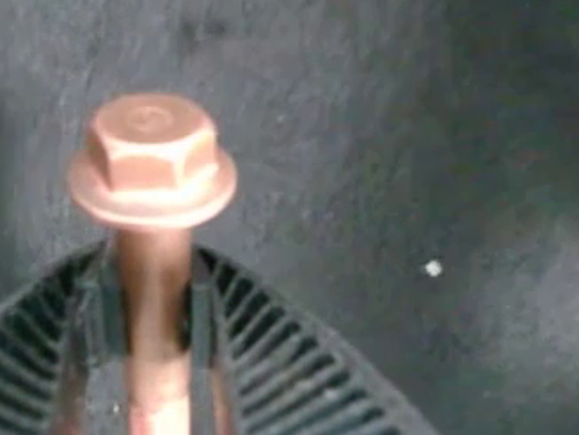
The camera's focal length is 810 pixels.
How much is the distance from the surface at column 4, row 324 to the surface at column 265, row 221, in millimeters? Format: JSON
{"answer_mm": 71}
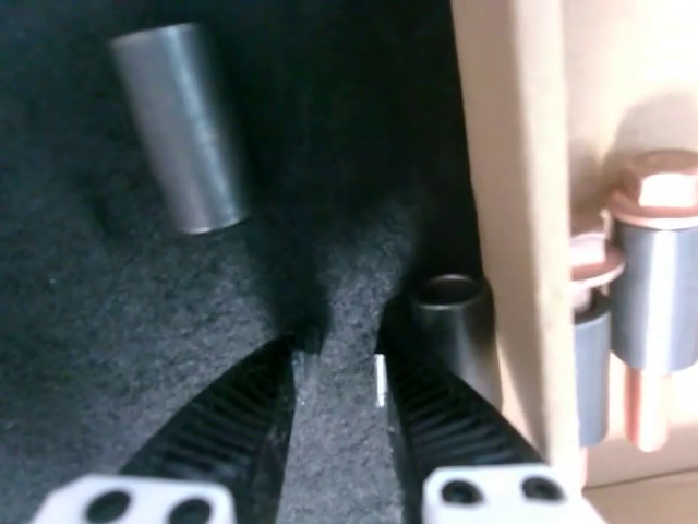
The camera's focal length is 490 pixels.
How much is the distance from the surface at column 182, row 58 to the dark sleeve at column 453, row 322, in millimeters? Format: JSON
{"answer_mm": 81}
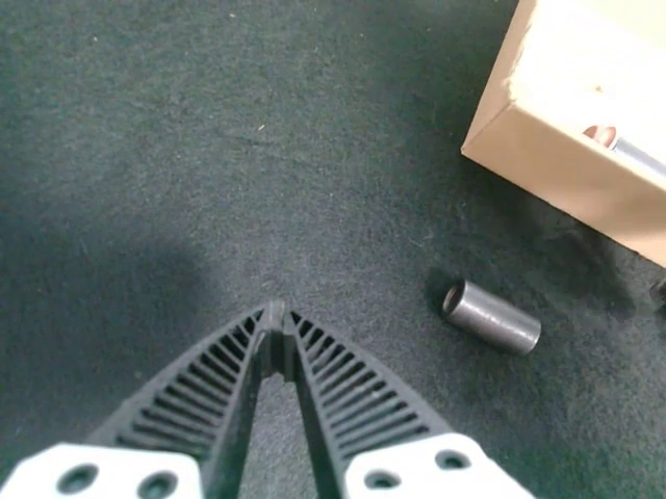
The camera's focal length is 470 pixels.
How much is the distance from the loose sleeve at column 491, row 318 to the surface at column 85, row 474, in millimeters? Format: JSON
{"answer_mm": 132}
